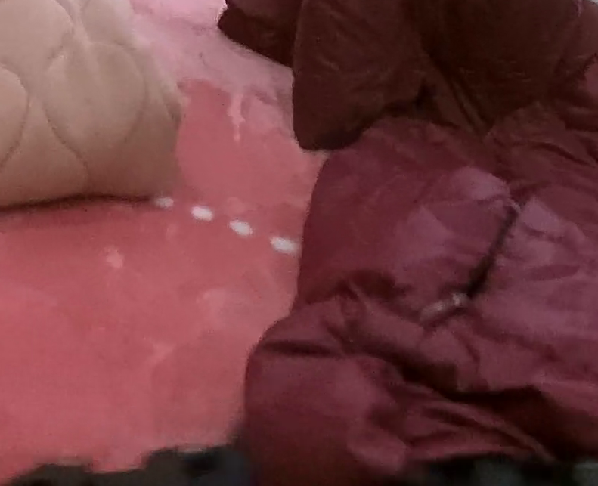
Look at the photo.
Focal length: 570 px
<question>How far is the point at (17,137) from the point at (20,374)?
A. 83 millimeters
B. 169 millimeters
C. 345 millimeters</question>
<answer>A</answer>
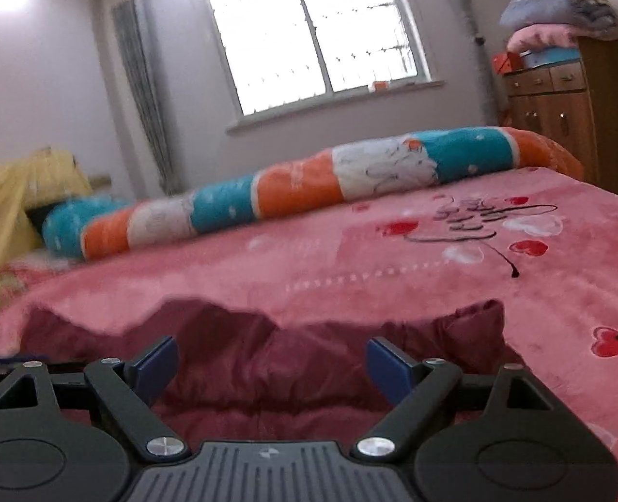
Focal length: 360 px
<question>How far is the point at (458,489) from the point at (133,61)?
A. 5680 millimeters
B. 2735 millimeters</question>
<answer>B</answer>
